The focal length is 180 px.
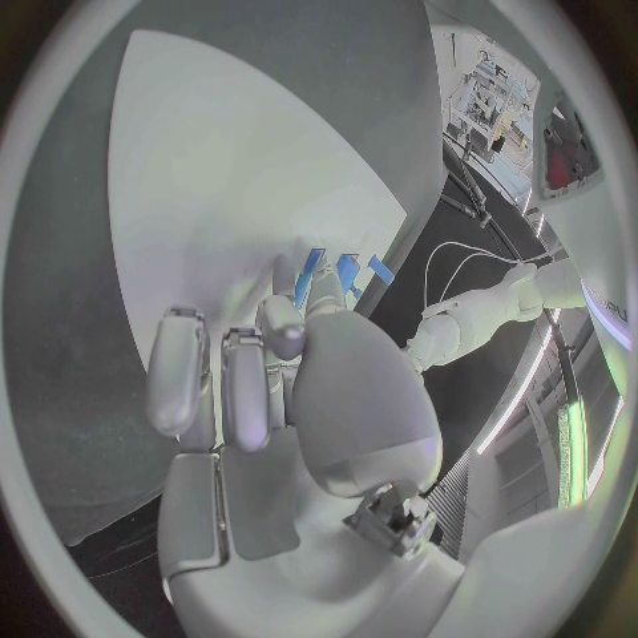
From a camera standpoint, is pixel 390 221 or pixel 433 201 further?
pixel 433 201

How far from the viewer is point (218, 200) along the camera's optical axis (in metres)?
0.07

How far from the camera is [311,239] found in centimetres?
14.2

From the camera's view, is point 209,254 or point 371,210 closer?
point 209,254

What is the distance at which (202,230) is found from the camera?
73 mm

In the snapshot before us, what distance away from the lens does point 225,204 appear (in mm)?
74

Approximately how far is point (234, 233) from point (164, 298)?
47 mm

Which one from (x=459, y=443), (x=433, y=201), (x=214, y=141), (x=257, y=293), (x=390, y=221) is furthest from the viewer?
(x=459, y=443)

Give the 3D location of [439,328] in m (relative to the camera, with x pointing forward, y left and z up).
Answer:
(0.332, -0.274, -0.019)

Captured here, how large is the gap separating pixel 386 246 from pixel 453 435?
113.3 centimetres

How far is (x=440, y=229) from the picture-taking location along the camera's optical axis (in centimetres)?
61.8

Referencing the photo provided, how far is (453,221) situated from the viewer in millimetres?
589

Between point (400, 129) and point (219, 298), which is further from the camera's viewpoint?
point (400, 129)

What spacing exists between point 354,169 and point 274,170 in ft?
0.26

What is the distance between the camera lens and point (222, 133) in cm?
5.3

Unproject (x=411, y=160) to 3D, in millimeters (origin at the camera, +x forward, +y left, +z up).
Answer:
(191, -138, 177)

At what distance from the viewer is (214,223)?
7.6 cm

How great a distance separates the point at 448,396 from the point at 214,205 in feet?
4.02

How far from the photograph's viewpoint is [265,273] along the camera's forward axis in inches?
4.93

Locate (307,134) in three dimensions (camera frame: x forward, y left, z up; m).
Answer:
(0.081, 0.003, 0.083)

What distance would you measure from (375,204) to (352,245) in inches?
1.93

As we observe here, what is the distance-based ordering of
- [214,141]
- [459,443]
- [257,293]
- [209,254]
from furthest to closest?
[459,443], [257,293], [209,254], [214,141]

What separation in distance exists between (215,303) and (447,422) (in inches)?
49.64
